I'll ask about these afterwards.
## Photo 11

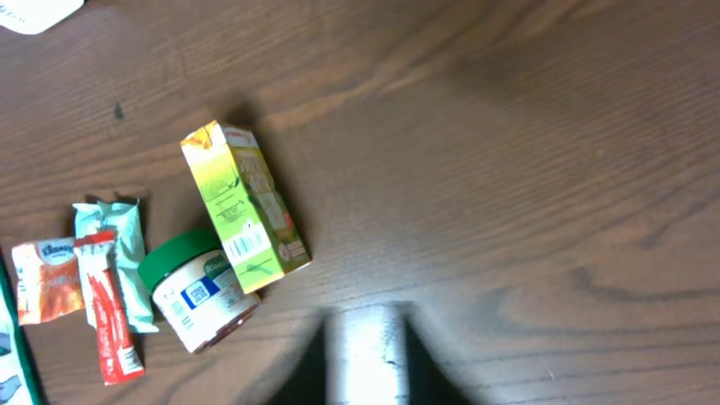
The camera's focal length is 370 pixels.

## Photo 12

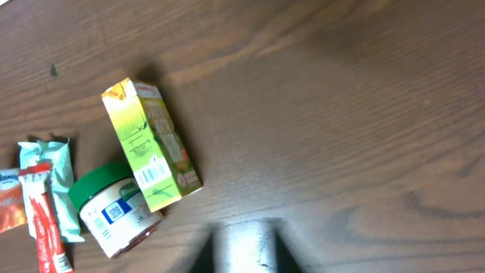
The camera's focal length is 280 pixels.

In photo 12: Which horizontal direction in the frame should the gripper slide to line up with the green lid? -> left
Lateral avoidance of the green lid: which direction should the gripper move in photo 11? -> right
